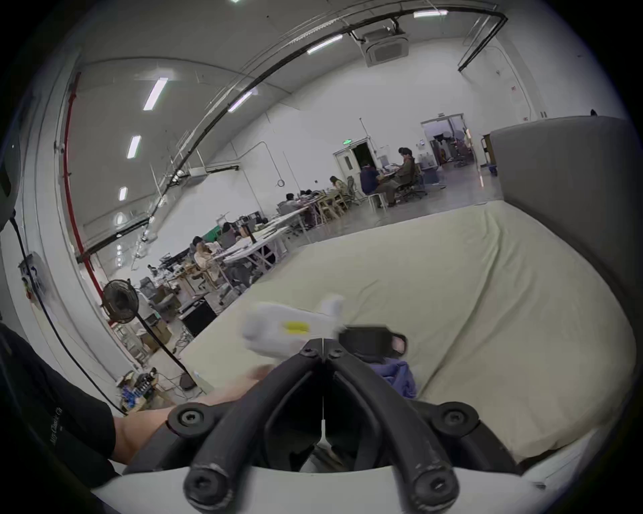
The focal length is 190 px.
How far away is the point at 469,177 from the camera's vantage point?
409.8 centimetres

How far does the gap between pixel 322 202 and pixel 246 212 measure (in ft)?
18.479

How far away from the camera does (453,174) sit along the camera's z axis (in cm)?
507.7

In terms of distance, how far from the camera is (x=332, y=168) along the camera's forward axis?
6886 millimetres

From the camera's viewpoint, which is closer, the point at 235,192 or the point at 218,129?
the point at 218,129

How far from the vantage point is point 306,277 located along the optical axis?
1.172 meters

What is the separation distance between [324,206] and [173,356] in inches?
190.29

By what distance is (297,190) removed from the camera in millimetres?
7887

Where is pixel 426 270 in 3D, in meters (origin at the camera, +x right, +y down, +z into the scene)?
(0.440, 0.054, 0.724)

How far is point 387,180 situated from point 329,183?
373.4 centimetres

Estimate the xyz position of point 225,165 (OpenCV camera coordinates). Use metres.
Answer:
(-4.744, -4.527, 7.919)

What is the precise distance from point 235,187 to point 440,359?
10.262 meters

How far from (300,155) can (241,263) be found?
6.117m

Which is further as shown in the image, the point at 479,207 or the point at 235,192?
the point at 235,192

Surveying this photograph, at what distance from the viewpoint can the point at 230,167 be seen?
312.53 inches

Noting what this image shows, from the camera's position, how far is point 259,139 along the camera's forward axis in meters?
7.270

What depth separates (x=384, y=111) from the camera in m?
5.135

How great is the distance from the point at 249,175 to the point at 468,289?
971.0cm

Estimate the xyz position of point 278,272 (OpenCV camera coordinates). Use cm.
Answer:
(-33.8, 12.3, 148.0)

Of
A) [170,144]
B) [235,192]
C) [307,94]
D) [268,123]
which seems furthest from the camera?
[235,192]

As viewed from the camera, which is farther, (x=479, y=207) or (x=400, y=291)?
(x=479, y=207)

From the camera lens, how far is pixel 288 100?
5.548 meters

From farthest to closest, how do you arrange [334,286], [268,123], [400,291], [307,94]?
[268,123]
[307,94]
[334,286]
[400,291]
